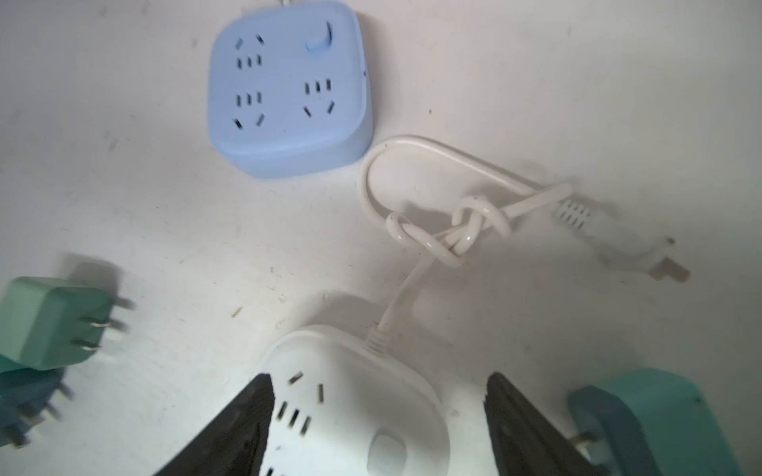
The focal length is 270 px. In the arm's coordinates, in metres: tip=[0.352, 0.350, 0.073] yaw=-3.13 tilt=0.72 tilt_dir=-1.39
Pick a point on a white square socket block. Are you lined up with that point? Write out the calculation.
White square socket block: pixel (354, 396)
Where the gripper would land if it went straight down: (386, 367)
Error right in the picture ≈ -0.014 m
Error up in the picture ≈ -0.012 m
Picture right, in the arm's axes = (cos(yaw), sin(yaw)) = (cos(-3.13), sin(-3.13)) = (-1.000, -0.012)
Picture up, in the arm's axes = (-sin(yaw), cos(yaw)) = (0.012, -1.000)
Move = error right × picture right + error up × picture up = -0.014 × (-1.000, -0.012) + (-0.012) × (0.012, -1.000) = (0.014, 0.012) m
Goal = tip + move = (0.352, 0.350) + (0.014, 0.012) = (0.366, 0.362) m
Distance to move = √(0.014² + 0.012²) = 0.018 m
Lined up (within 0.02 m)? 0.018 < 0.02, so yes
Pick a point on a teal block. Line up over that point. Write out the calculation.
Teal block: pixel (660, 425)
Where the gripper would land if it went straight down: (386, 367)
Error right in the picture ≈ 0.114 m
Error up in the picture ≈ -0.020 m
Picture right, in the arm's axes = (cos(yaw), sin(yaw)) = (cos(-3.13), sin(-3.13)) = (-1.000, -0.012)
Picture up, in the arm's axes = (-sin(yaw), cos(yaw)) = (0.012, -1.000)
Move = error right × picture right + error up × picture up = 0.114 × (-1.000, -0.012) + (-0.020) × (0.012, -1.000) = (-0.114, 0.019) m
Goal = tip + move = (0.352, 0.350) + (-0.114, 0.019) = (0.238, 0.369) m
Distance to move = √((-0.114)² + 0.019²) = 0.116 m
Already lined up (within 0.02 m)? 0.116 ≥ 0.02, so no
